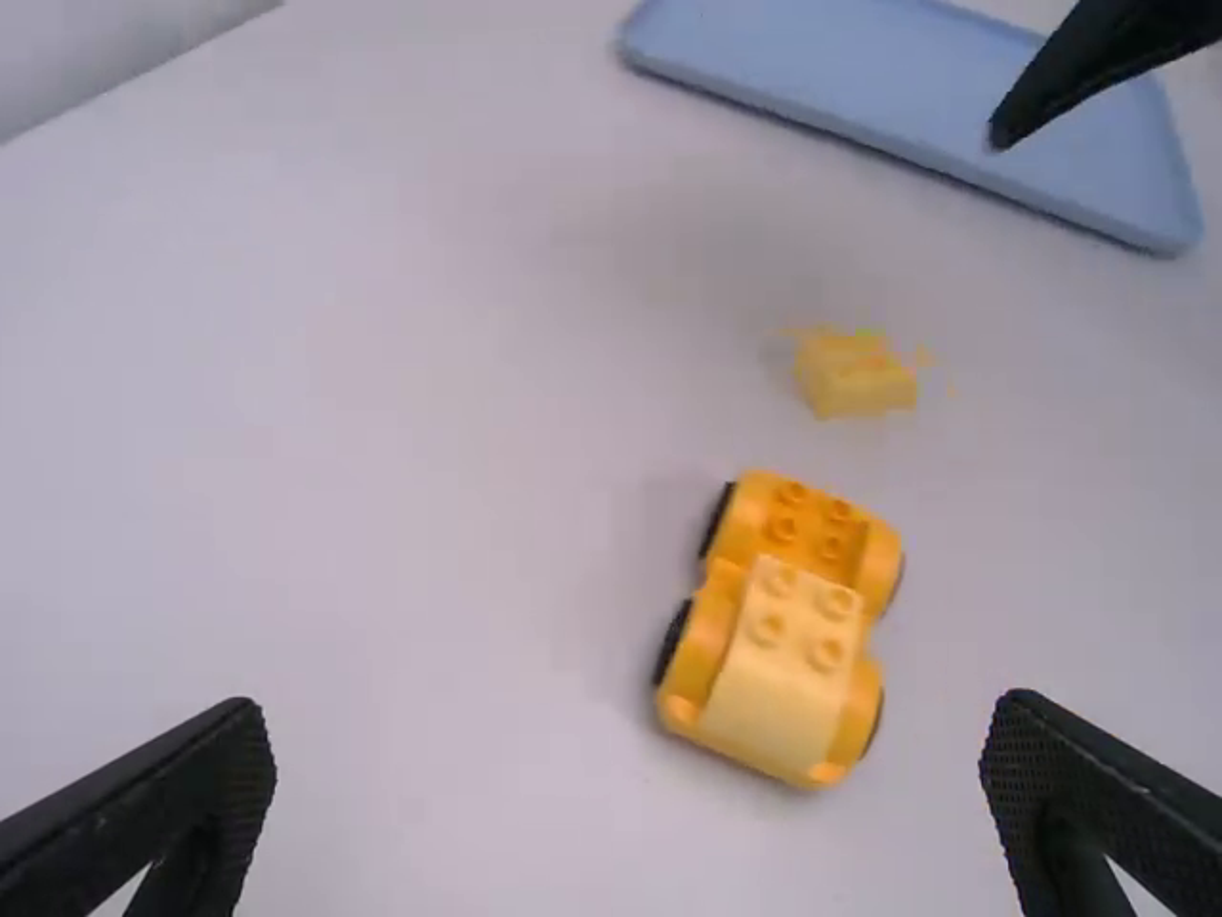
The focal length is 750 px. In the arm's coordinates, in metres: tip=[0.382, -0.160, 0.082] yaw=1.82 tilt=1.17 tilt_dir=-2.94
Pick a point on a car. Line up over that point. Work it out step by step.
Car: pixel (787, 633)
Where the gripper would land: (578, 913)
Error right in the image ≈ 0.050 m
Error up in the image ≈ 0.058 m
Image right, in the arm's axes = (cos(yaw), sin(yaw)) = (cos(1.82), sin(1.82)) = (-0.247, 0.969)
Image up, in the arm's axes = (-sin(yaw), cos(yaw)) = (-0.969, -0.247)
Move = error right × image right + error up × image up = 0.050 × (-0.247, 0.969) + 0.058 × (-0.969, -0.247) = (-0.069, 0.034) m
Target = tip + move = (0.382, -0.160) + (-0.069, 0.034) = (0.313, -0.126) m
Length of the move = √((-0.069)² + 0.034²) = 0.077 m
Lined up already (within 0.02 m)? 0.077 ≥ 0.02, so no
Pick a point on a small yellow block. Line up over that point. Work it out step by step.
Small yellow block: pixel (852, 371)
Where the gripper would land: (578, 913)
Error right in the image ≈ 0.100 m
Error up in the image ≈ 0.186 m
Image right, in the arm's axes = (cos(yaw), sin(yaw)) = (cos(1.82), sin(1.82)) = (-0.247, 0.969)
Image up, in the arm's axes = (-sin(yaw), cos(yaw)) = (-0.969, -0.247)
Move = error right × image right + error up × image up = 0.100 × (-0.247, 0.969) + 0.186 × (-0.969, -0.247) = (-0.205, 0.051) m
Target = tip + move = (0.382, -0.160) + (-0.205, 0.051) = (0.177, -0.109) m
Length of the move = √((-0.205)² + 0.051²) = 0.211 m
Lined up already (within 0.02 m)? 0.211 ≥ 0.02, so no
